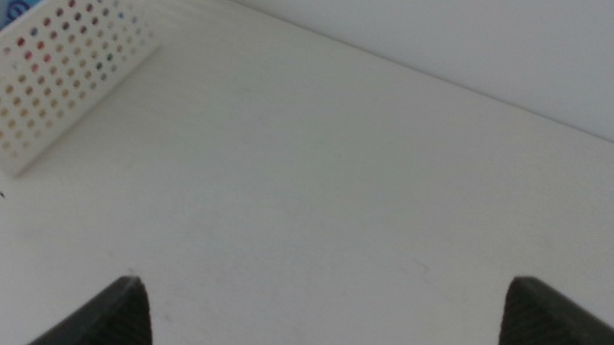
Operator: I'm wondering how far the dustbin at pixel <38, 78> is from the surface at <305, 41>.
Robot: 28.6cm
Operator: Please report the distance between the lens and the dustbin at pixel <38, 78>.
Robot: 52.6cm
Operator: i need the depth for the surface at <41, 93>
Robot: 53.9cm
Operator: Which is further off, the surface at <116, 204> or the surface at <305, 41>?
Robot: the surface at <305, 41>
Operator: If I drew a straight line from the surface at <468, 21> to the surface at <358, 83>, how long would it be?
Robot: 12.7cm
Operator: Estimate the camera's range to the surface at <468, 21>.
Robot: 55.9cm
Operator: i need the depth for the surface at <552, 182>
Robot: 54.7cm
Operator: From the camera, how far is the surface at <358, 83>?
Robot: 61.9cm
